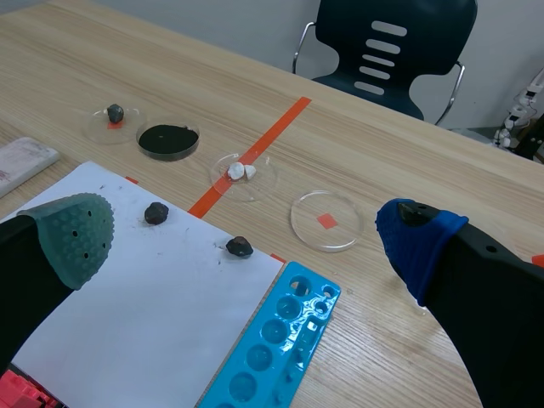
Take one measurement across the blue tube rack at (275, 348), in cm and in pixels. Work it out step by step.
Physical size ~ 5.4 cm
Edges: (244, 332), (305, 370)
Size in pixels = sqrt((305 - 244)**2 + (370 - 332)**2) = 72 px
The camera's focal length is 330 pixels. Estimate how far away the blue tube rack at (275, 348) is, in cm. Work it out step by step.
Depth = focal length * physical size / size in pixels = 330 * 5.4 / 72 = 24.8 cm
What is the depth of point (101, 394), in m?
0.275
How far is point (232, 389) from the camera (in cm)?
22.5
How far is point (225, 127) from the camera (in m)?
0.521
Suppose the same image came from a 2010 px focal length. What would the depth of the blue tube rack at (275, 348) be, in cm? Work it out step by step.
Depth = focal length * physical size / size in pixels = 2010 * 5.4 / 72 = 150.8 cm
